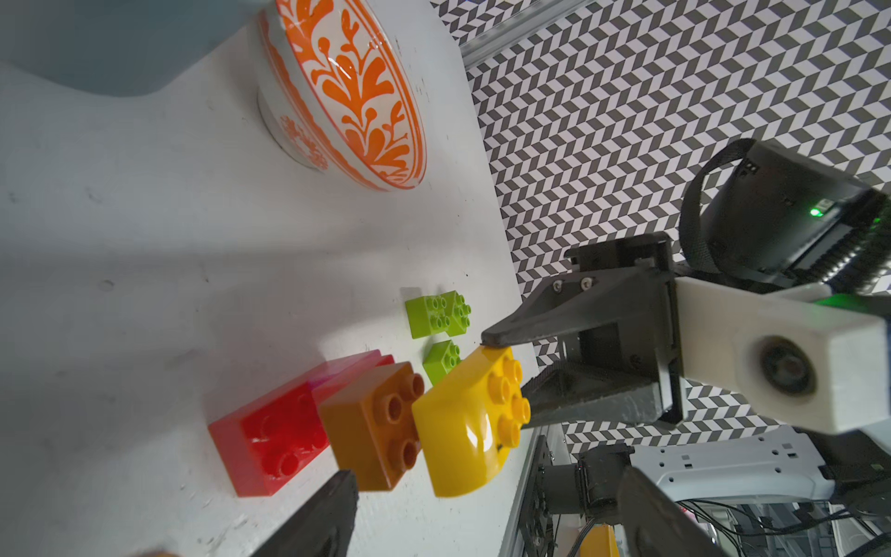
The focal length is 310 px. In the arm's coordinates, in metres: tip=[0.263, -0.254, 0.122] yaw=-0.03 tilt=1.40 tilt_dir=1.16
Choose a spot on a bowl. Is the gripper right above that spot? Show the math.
Bowl: at (289, 112)
Where the gripper would land: (465, 477)
Error right in the image: about -0.076 m
Error up in the image: about 0.137 m
Image right, in the arm's axes = (cos(yaw), sin(yaw)) = (cos(-0.03), sin(-0.03)) = (1.000, -0.030)
Image up, in the arm's axes = (-sin(yaw), cos(yaw)) = (0.030, 1.000)
Move = error right * image right + error up * image up = -0.076 * (1.000, -0.030) + 0.137 * (0.030, 1.000) = (-0.072, 0.139) m
Goal = tip + move = (0.263, -0.254) + (-0.072, 0.139) = (0.191, -0.115) m
Length of the move = sqrt((-0.072)^2 + 0.139^2) = 0.157 m
Lined up (within 0.02 m)? 0.157 >= 0.02, so no
